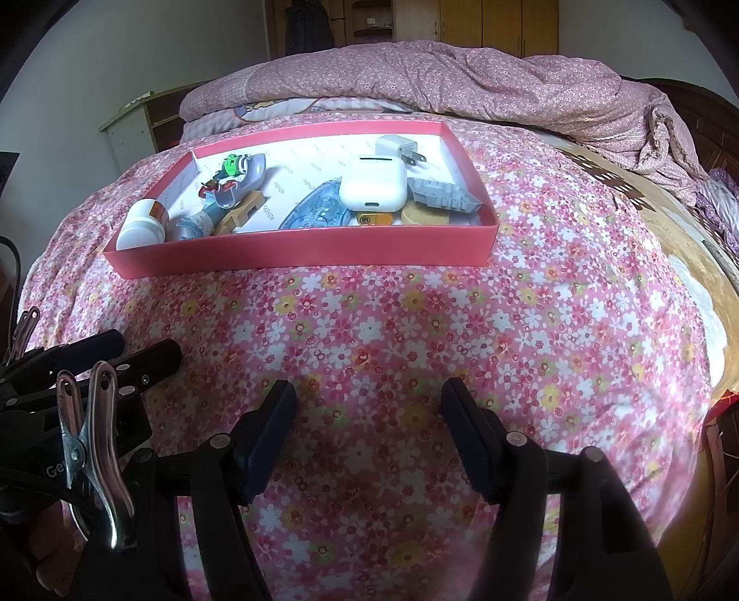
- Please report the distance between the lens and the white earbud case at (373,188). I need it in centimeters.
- 15.8 cm.
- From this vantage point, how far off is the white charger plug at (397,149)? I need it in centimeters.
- 20.4 cm.
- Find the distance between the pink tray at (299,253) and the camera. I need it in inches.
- 6.0 in.
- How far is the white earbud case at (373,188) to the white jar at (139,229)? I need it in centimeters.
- 16.7 cm.
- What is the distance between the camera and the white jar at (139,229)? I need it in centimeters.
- 14.6 cm.
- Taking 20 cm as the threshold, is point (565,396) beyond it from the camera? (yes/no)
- No.
